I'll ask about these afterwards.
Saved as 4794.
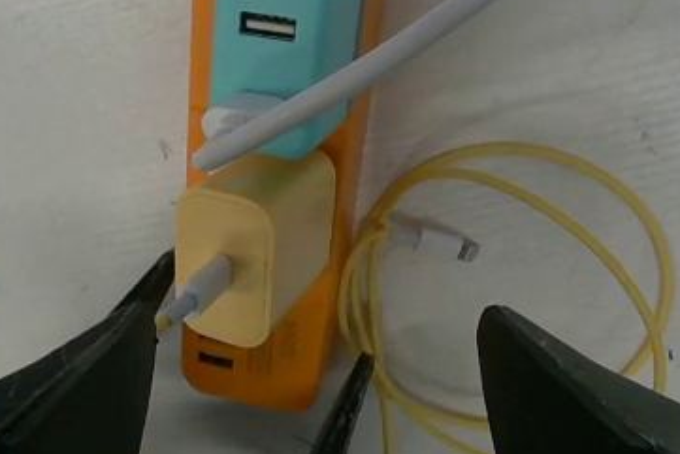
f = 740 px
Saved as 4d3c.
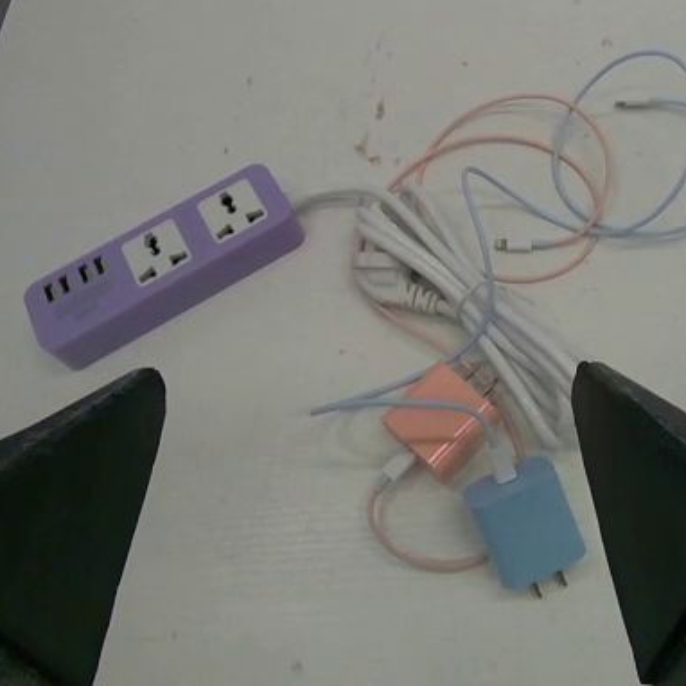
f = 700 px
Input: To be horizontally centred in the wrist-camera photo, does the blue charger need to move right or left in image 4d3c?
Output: Left
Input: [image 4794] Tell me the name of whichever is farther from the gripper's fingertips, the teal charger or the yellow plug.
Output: The teal charger
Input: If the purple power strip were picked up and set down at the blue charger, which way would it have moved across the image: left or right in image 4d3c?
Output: Right
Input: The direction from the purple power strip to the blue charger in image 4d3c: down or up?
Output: Down
